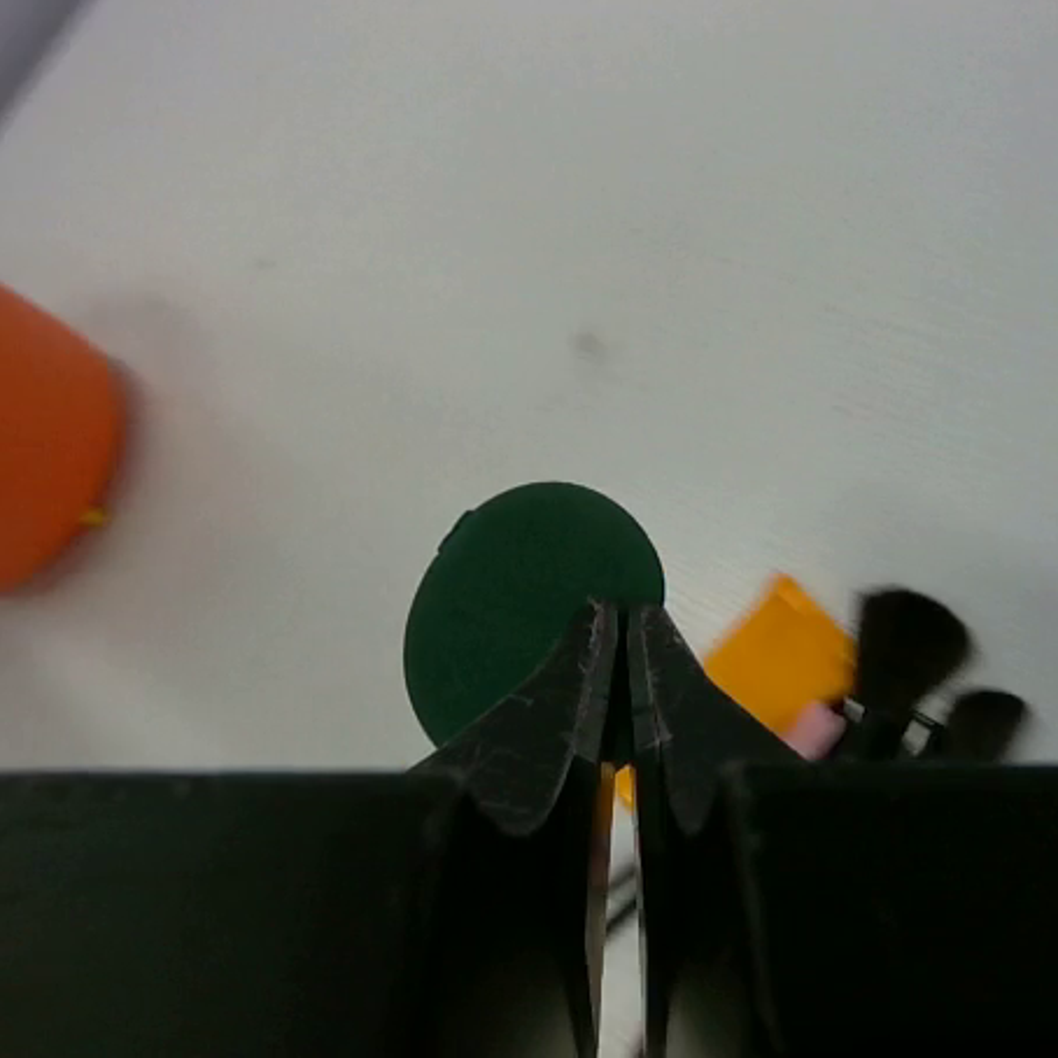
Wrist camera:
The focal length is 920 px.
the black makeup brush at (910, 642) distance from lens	28.0 centimetres
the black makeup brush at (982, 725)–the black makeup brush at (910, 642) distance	3.1 centimetres
